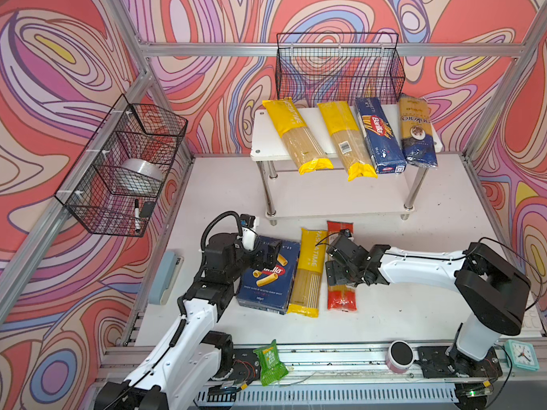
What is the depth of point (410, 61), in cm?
99.1
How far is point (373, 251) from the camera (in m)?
0.674
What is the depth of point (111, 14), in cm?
80.8
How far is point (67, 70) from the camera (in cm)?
66.6
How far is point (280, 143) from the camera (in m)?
0.779
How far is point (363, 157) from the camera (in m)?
0.704
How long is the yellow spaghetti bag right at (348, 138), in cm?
27.0
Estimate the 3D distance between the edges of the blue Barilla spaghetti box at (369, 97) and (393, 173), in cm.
26.4
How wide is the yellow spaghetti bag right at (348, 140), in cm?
8.0
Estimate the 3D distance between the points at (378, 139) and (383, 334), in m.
0.528
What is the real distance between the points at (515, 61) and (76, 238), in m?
1.341
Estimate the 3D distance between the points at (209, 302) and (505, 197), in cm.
102.5
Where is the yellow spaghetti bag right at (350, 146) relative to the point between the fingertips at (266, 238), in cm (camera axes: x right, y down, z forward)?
22.7, -25.0, -12.1
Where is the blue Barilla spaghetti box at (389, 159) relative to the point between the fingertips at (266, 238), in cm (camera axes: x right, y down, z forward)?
31.5, -21.4, -15.2
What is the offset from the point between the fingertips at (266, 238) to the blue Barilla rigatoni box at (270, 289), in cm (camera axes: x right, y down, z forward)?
1.7, 13.5, -3.7
